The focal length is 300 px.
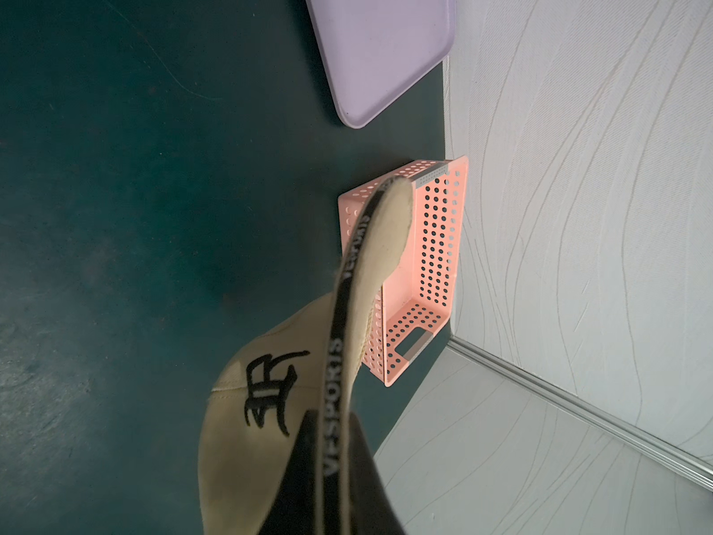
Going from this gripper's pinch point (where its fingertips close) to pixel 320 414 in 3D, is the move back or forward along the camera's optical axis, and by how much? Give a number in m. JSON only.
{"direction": "back", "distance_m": 0.026}

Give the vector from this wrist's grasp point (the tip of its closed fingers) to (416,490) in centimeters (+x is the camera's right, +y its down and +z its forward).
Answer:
(14.5, 44.2, 63.7)

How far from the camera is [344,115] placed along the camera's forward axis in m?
0.34

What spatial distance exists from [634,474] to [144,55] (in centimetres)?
104.6

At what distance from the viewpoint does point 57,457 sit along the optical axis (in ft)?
0.75

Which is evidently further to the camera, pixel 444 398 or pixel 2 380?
pixel 444 398

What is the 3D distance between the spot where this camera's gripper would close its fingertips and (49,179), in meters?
0.23

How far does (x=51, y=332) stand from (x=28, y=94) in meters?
0.15

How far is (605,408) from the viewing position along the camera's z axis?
751 mm

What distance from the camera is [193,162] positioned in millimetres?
242

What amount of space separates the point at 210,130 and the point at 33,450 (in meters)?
0.28

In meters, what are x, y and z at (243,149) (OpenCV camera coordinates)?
(-0.107, -0.104, 0.271)

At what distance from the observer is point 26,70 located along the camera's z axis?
0.518 feet

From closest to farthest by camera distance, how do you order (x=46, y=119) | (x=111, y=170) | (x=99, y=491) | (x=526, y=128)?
(x=46, y=119) < (x=111, y=170) < (x=99, y=491) < (x=526, y=128)

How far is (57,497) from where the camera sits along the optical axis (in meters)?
0.24

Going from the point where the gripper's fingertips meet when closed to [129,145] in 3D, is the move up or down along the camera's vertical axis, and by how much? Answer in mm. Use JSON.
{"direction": "up", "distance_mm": 132}

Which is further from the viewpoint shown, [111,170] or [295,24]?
[295,24]

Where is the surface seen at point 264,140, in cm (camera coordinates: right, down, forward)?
(-9.1, -11.7, 28.4)

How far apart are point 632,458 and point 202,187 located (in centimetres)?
98.0

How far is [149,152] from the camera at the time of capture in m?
0.22

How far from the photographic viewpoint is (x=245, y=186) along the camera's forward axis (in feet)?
0.93

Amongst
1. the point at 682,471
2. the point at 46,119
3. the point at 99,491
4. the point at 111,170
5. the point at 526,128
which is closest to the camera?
the point at 46,119

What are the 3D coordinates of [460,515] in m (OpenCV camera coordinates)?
(0.223, 0.507, 0.692)

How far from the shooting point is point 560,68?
0.42 metres

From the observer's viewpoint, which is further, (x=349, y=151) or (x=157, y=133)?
(x=349, y=151)

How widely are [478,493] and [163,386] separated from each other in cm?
72.9

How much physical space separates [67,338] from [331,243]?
0.28 m
